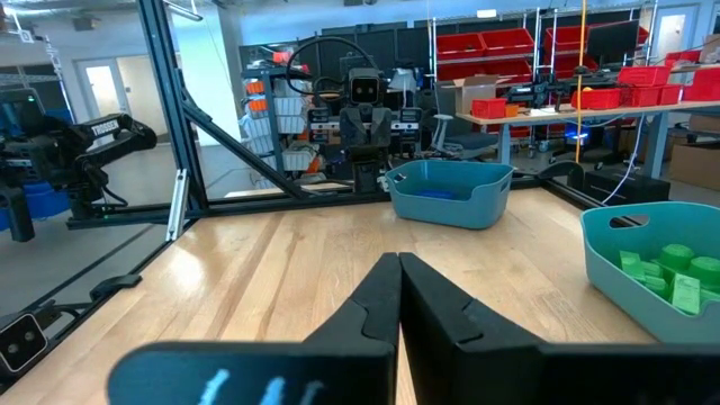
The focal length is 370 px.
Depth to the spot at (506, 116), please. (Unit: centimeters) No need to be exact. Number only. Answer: 249
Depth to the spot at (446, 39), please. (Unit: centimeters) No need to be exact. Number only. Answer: 375
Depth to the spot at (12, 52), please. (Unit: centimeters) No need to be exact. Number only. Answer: 374
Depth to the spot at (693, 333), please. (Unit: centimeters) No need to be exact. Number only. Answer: 27
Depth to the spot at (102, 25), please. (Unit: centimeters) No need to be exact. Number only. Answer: 425
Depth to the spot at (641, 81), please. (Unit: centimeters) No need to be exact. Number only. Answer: 235
